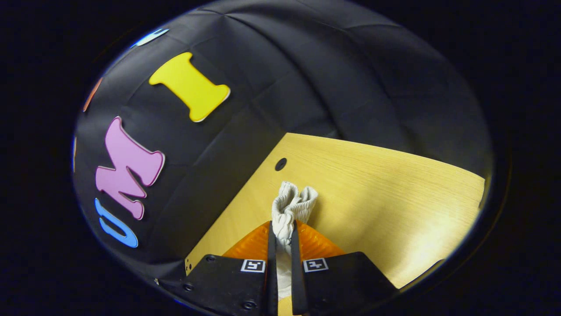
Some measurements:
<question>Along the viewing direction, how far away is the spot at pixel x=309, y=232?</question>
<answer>The camera is 107 mm from the spot at pixel x=309, y=232.</answer>
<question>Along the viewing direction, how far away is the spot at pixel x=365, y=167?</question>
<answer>The camera is 246 mm from the spot at pixel x=365, y=167.</answer>
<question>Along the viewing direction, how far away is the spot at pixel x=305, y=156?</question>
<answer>The camera is 426 mm from the spot at pixel x=305, y=156.</answer>
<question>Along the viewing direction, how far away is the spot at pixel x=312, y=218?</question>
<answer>The camera is 256 mm from the spot at pixel x=312, y=218.</answer>
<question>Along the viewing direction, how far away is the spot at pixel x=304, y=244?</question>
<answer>The camera is 89 mm from the spot at pixel x=304, y=244.</answer>
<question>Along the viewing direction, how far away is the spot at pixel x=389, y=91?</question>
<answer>The camera is 367 mm from the spot at pixel x=389, y=91.</answer>
